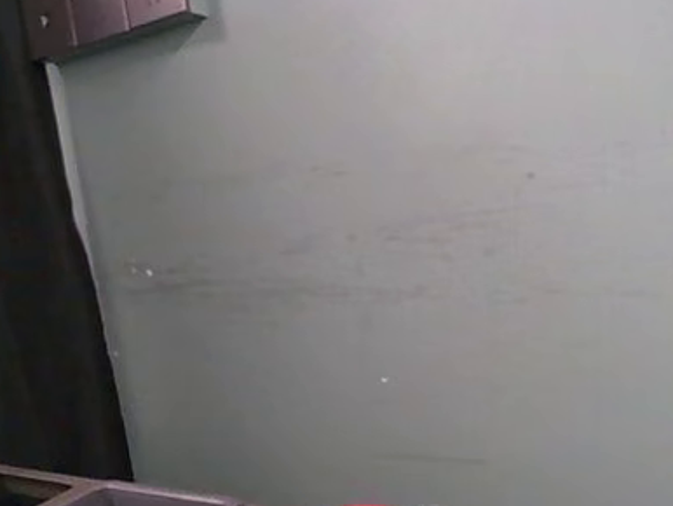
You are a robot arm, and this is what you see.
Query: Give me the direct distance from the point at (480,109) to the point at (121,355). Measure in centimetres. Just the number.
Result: 59.1
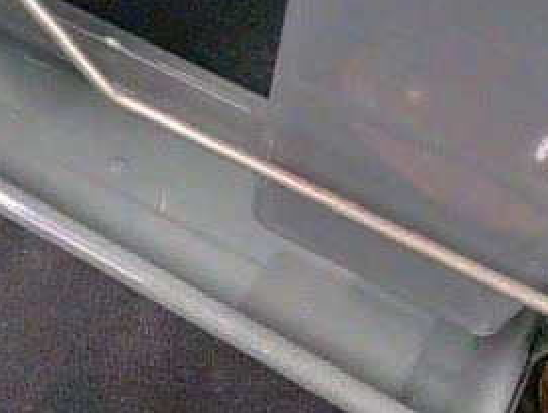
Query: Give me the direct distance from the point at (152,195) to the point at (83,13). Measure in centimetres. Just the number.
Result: 6.4
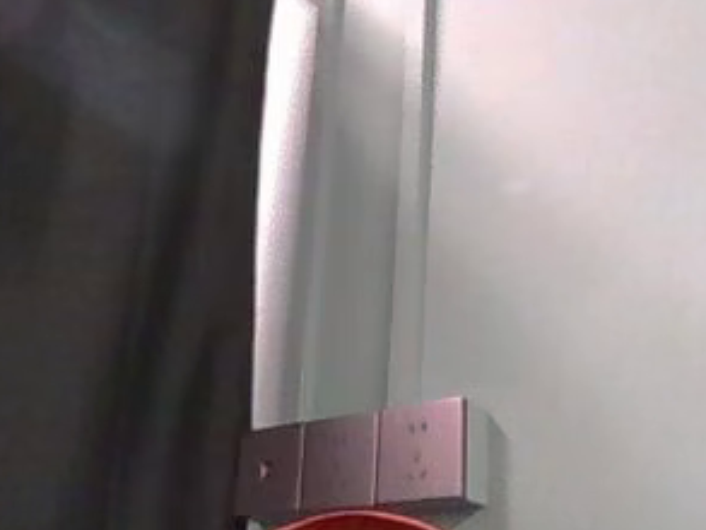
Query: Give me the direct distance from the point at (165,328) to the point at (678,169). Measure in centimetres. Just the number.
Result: 51.2
